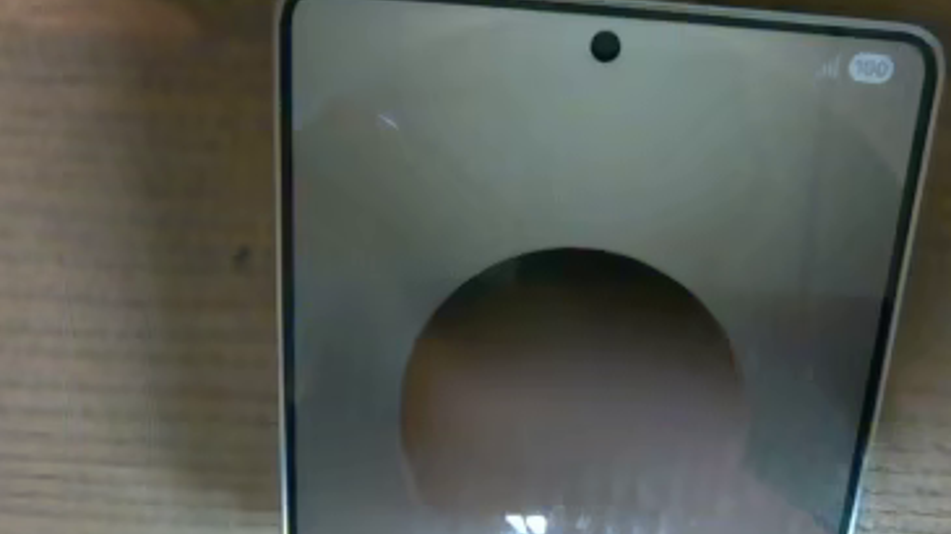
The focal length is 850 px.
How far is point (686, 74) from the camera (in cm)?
9.8
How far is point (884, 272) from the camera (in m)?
0.106
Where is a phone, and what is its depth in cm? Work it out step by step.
Location: (600, 181)
Edge pixels: (282, 419), (871, 419)
Span in pixels = 871 - 282 = 589 px
Real span ≈ 7.8 cm
Depth = focal length · real span / span in pixels = 850 · 7.8 / 589 = 11.3 cm
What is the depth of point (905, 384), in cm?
11.8
